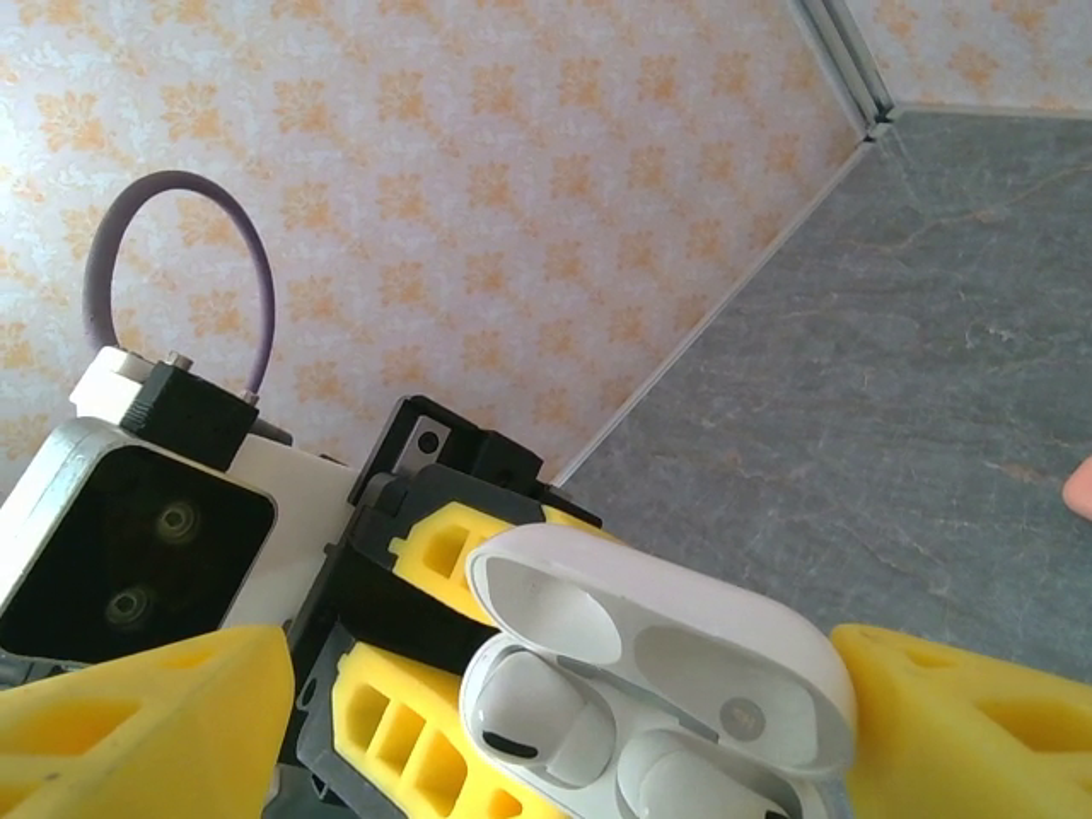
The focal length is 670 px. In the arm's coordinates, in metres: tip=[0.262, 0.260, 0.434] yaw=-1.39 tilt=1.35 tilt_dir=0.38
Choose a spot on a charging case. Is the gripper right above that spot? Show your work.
Charging case: pixel (669, 679)
Going straight down, the gripper lands at: (583, 670)
Error right in the image ≈ 0.012 m
Error up in the image ≈ -0.004 m
Image right, in the arm's axes = (cos(yaw), sin(yaw)) = (cos(-1.39), sin(-1.39)) = (0.180, -0.984)
Image up, in the arm's axes = (-sin(yaw), cos(yaw)) = (0.984, 0.180)
Move = error right × image right + error up × image up = 0.012 × (0.180, -0.984) + (-0.004) × (0.984, 0.180) = (-0.002, -0.013) m
Goal = tip + move = (0.262, 0.260) + (-0.002, -0.013) = (0.260, 0.247) m
Distance to move = √((-0.002)² + (-0.013)²) = 0.013 m
Lined up (within 0.02 m)? 0.013 < 0.02, so yes
